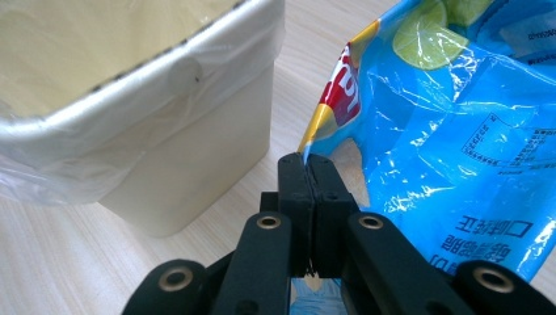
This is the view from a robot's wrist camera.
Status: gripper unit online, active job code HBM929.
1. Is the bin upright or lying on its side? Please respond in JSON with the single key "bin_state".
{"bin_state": "upright"}
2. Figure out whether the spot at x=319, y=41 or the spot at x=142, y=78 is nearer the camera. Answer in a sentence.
Comparing how far the spot at x=142, y=78 and the spot at x=319, y=41 are from the camera, the nearer is the spot at x=142, y=78.
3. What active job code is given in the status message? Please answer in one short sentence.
The active job code is HBM929.
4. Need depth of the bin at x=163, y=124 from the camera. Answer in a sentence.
From the lens, the bin at x=163, y=124 is about 138 mm away.
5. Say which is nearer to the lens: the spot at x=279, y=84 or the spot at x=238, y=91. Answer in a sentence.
In this photo, of the spot at x=279, y=84 and the spot at x=238, y=91, the one closer to the camera is the spot at x=238, y=91.
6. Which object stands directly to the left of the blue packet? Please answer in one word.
Bin
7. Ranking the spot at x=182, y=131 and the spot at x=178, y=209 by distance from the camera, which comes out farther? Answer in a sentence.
Of the spot at x=182, y=131 and the spot at x=178, y=209, the one with the larger depth is the spot at x=178, y=209.
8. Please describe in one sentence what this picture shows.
A black gripper holds a shiny blue snack bag with pictures of lime slices beside a pale bin fitted with a clear plastic liner, on a light wood-grain surface.
